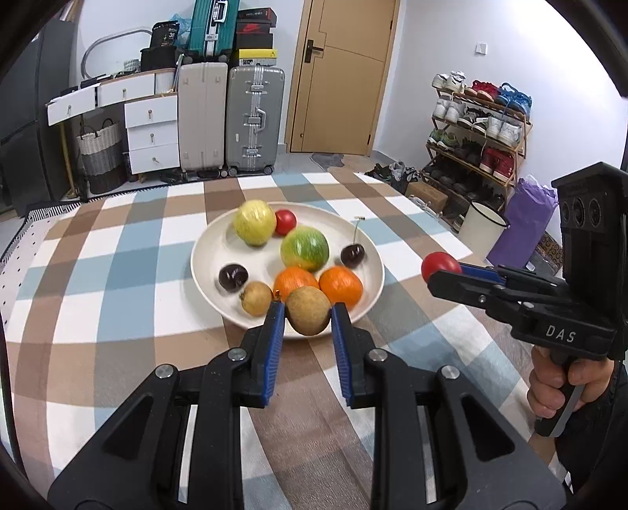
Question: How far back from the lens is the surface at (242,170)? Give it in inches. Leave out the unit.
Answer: 67.5

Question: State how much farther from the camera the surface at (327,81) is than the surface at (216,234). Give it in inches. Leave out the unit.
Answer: 73.9

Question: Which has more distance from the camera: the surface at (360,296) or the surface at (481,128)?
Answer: surface at (481,128)

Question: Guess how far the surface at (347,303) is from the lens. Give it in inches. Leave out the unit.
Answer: 9.3

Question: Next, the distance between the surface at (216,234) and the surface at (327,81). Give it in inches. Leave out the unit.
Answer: 102.6

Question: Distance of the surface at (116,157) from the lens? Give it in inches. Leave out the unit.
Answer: 51.6

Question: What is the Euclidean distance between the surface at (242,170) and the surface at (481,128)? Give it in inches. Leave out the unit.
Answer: 68.4

